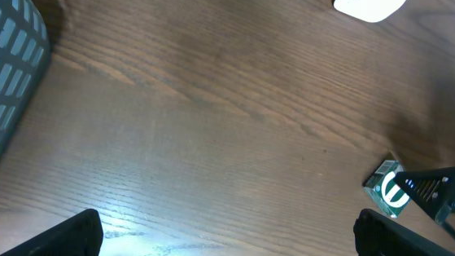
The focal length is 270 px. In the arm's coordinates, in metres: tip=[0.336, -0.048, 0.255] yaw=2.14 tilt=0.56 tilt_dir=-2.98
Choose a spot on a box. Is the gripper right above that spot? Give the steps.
Box: at (391, 199)
Going straight down, the gripper lands at: (176, 166)
Error right in the picture ~ 0.312 m
Error up in the picture ~ -0.047 m
Picture right, in the arm's axes = (cos(yaw), sin(yaw)) = (cos(2.14), sin(2.14)) = (-0.539, 0.842)
Picture up, in the arm's axes = (-sin(yaw), cos(yaw)) = (-0.842, -0.539)
Move = error right * picture right + error up * picture up = 0.312 * (-0.539, 0.842) + (-0.047) * (-0.842, -0.539) = (-0.129, 0.288) m
New position = tip + move = (0.336, -0.048) + (-0.129, 0.288) = (0.207, 0.240) m
Length of the move = sqrt((-0.129)**2 + 0.288**2) = 0.316 m
Lined up (within 0.02 m)? 0.316 >= 0.02, so no
